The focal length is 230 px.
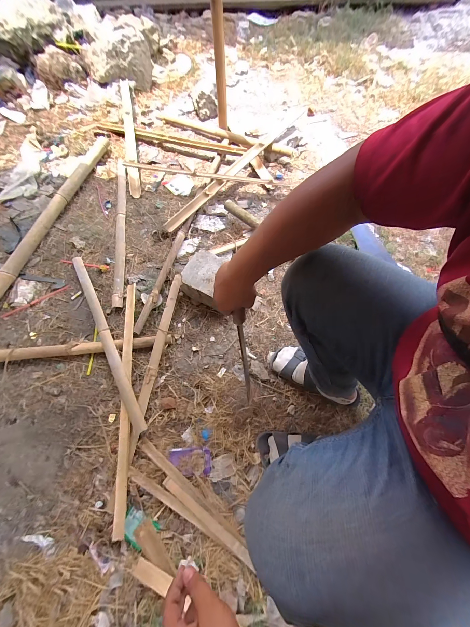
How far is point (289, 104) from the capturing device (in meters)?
1.308

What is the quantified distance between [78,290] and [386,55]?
7.052ft

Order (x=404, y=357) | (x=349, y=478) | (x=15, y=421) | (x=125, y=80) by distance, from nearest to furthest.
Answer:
1. (x=349, y=478)
2. (x=404, y=357)
3. (x=15, y=421)
4. (x=125, y=80)

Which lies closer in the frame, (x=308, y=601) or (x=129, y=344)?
(x=308, y=601)

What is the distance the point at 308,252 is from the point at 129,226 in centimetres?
80.4

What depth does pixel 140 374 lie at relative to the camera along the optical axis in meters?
0.719

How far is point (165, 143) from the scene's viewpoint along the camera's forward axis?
3.702 feet

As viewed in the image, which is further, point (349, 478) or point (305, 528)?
point (349, 478)

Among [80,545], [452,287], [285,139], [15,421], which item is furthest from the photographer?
[285,139]

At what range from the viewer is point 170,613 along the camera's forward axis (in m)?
0.290

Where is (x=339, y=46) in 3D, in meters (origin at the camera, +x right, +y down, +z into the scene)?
(0.631, -1.615, 1.397)

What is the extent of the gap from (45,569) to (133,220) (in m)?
1.036

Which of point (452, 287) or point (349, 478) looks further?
point (349, 478)

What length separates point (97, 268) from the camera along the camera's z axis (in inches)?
32.99

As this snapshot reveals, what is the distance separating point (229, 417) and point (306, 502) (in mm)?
427

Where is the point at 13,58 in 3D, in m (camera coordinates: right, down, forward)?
(-1.143, -1.310, 1.190)

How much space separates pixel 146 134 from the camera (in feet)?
3.772

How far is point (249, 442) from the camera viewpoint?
636 mm

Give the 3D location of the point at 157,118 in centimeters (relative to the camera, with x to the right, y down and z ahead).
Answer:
(-41.3, -103.8, 122.8)

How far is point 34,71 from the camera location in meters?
1.219

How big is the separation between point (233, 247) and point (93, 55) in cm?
136.7

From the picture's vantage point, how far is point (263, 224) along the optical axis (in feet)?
1.110

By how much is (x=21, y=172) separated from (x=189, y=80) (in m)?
1.084
